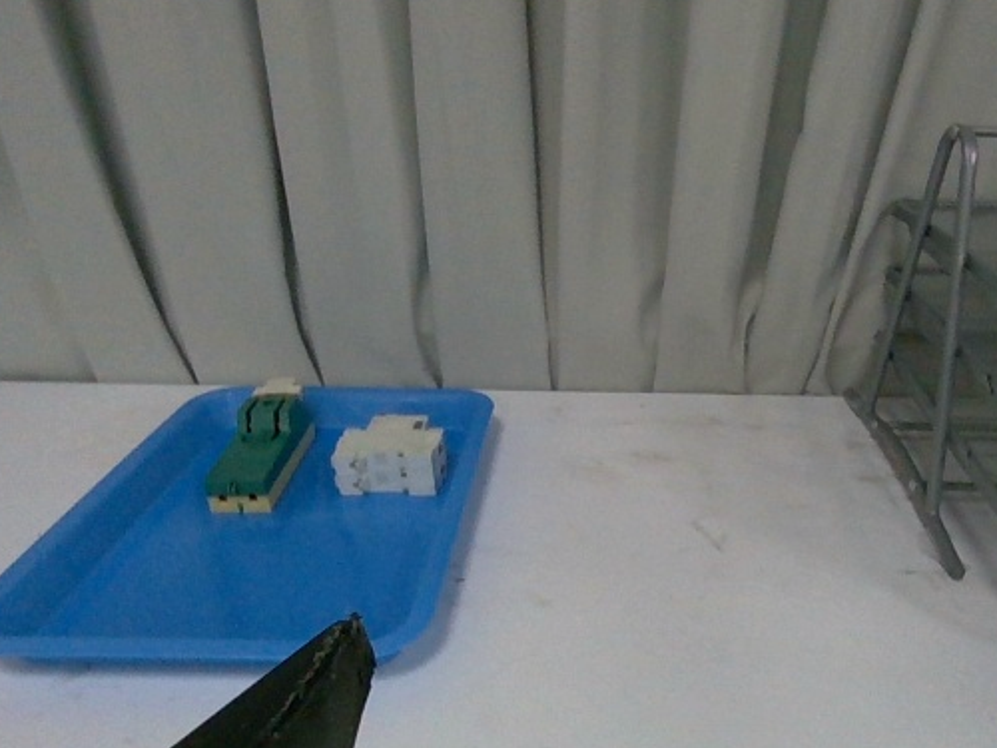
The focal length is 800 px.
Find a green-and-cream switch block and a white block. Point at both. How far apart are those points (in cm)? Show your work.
Green-and-cream switch block: pixel (256, 459), depth ≈ 57.9 cm
White block: pixel (391, 455), depth ≈ 57.6 cm
Offset across the image ≈ 10.0 cm
Depth offset = 57.9 − 57.6 = 0.3 cm
Straight-line distance = √(offset across the image² + depth offset²) = √(10.0² + 0.3²) = 10.0 cm
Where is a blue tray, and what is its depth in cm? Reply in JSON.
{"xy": [152, 579], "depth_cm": 50.8}
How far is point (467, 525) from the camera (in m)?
0.566
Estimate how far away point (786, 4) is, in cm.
56.4
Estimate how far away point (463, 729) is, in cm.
40.8
